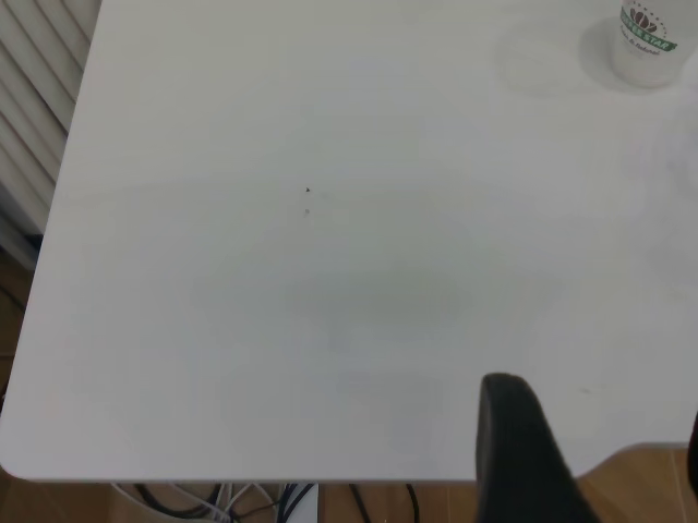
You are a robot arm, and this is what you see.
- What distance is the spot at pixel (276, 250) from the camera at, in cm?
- The spot at pixel (276, 250) sits about 54.0 cm away.
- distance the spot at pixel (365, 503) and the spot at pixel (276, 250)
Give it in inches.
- Looks like 32.3 in.
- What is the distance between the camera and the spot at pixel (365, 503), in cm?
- Around 122.4 cm.
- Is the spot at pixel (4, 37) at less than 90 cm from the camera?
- yes
